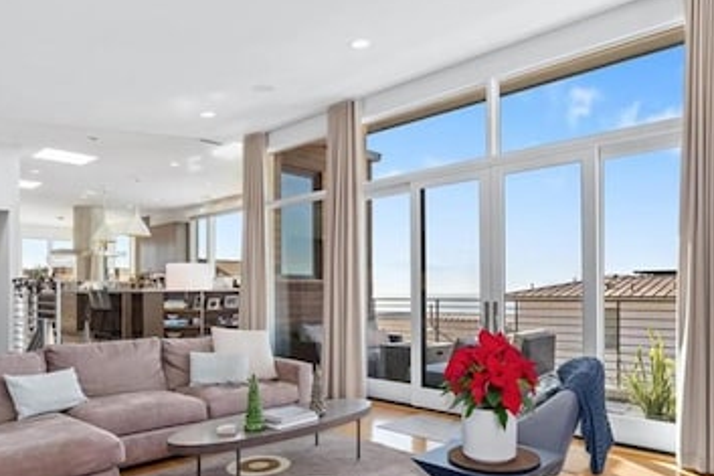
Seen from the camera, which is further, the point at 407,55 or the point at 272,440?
the point at 407,55

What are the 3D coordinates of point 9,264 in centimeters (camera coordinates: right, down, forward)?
(-435, 36, 747)

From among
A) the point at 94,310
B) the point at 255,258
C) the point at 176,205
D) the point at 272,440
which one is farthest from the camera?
the point at 176,205

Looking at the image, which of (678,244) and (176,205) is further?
(176,205)

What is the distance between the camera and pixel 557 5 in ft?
13.1

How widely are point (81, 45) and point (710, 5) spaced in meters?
4.21

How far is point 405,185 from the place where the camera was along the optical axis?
5766mm

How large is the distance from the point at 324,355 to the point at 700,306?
3667 millimetres

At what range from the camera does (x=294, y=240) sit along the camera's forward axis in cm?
702

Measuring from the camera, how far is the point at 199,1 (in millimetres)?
3816

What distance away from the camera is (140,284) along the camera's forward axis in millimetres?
8810

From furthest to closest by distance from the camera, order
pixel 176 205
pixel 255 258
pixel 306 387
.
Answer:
pixel 176 205 > pixel 255 258 > pixel 306 387

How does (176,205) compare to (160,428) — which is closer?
(160,428)

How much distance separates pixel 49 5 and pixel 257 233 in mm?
3662

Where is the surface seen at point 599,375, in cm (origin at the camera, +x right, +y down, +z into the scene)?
(130, 74, 300)

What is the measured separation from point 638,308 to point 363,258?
8.91 ft

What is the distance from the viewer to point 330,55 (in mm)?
4774

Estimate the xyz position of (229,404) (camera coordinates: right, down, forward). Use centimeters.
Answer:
(-91, 121, 414)

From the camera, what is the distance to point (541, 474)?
197cm

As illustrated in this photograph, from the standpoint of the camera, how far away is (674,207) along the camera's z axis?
395cm

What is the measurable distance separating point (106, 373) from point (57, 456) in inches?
56.0

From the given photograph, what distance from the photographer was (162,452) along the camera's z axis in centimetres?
373

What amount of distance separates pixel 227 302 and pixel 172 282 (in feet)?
3.21
